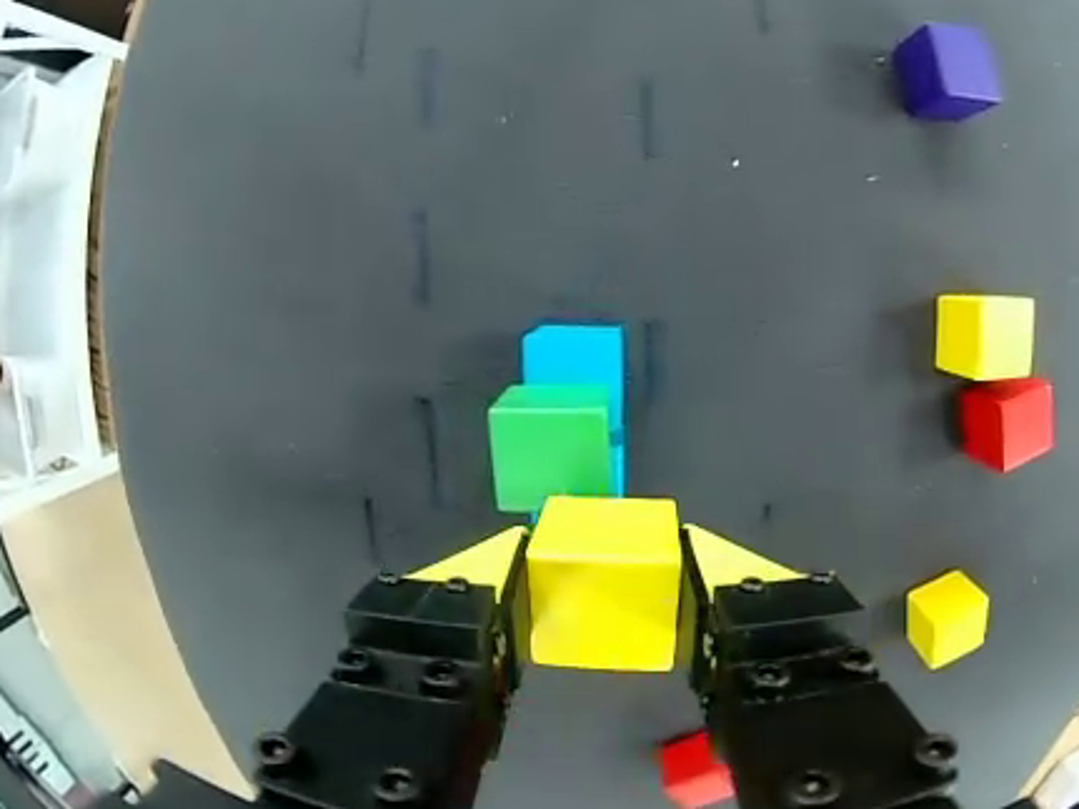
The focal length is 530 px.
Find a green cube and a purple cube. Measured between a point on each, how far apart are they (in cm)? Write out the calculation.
Green cube: at (547, 429), depth ≈ 13.2 cm
Purple cube: at (947, 73), depth ≈ 14.3 cm
Offset in the image plane ≈ 18.2 cm
Depth offset = 14.3 − 13.2 = 1.1 cm
Straight-line distance = √(offset in the image plane² + depth offset²) = √(18.2² + 1.1²) = 18.2 cm
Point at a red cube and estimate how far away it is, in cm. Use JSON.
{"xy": [1010, 417], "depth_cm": 15.5}
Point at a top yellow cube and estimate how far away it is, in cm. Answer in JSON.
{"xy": [982, 329], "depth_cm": 15.2}
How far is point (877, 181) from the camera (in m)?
0.178
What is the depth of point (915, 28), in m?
0.170
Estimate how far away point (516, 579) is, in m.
0.092
